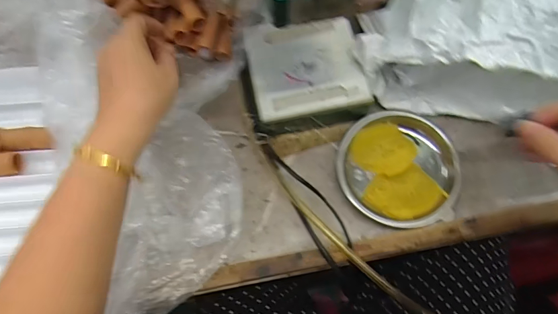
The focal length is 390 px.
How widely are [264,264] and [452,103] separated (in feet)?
0.945

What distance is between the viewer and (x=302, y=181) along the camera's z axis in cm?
42.0

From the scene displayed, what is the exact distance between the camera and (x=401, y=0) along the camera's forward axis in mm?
432

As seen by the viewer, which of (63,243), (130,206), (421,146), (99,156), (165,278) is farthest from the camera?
(421,146)

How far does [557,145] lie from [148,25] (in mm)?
361

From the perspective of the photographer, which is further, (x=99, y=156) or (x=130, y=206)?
(x=130, y=206)

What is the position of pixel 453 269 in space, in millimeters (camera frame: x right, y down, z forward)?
(219, 141, 483)

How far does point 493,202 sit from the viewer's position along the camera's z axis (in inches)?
17.17

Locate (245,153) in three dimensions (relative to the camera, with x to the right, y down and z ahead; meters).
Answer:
(-0.039, -0.004, 0.452)

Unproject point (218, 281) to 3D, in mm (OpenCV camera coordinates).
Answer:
(-59, 121, 376)

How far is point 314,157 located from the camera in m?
0.446

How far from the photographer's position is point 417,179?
0.432 metres

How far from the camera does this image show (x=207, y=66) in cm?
48.8

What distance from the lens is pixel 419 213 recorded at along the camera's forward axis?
41.6 cm

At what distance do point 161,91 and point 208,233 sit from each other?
0.138 m

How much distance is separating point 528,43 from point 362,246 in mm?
250

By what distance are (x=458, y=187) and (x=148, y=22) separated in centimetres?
35.4

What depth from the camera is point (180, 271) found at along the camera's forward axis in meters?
0.364

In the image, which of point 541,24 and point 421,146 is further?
point 421,146

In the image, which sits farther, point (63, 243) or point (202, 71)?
point (202, 71)

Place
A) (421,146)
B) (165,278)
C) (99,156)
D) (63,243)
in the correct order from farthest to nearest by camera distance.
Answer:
(421,146), (165,278), (99,156), (63,243)

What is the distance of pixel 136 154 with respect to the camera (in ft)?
1.029

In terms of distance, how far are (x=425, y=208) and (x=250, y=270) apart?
199 mm
